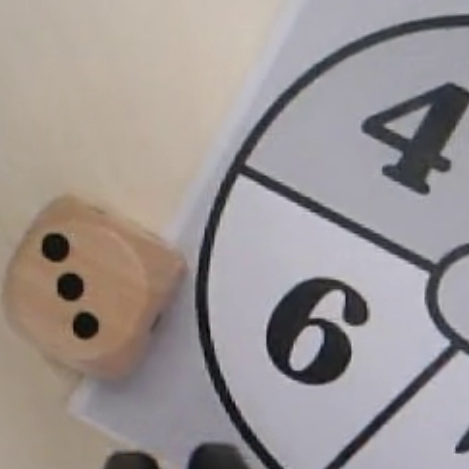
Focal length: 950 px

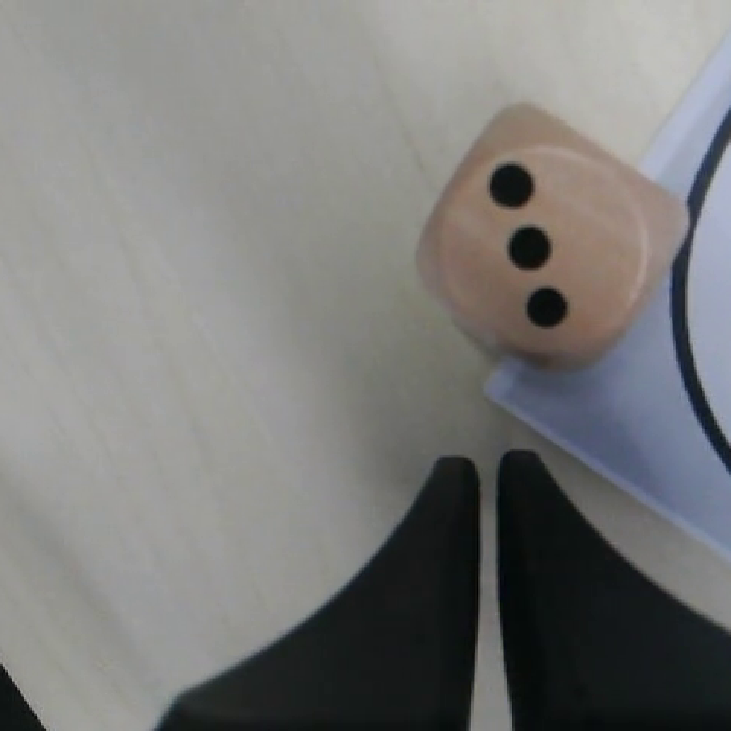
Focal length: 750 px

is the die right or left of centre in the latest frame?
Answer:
right
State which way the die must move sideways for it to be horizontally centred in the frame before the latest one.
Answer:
right
